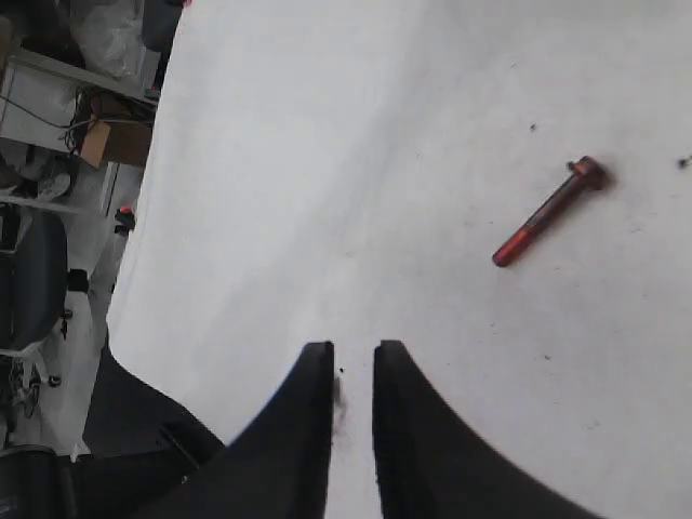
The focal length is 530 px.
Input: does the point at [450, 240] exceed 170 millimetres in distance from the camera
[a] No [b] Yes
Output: [b]
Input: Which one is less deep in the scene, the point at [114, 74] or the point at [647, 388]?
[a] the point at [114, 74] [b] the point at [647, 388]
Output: [b]
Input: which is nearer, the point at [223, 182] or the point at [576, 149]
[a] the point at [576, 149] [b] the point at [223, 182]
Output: [a]
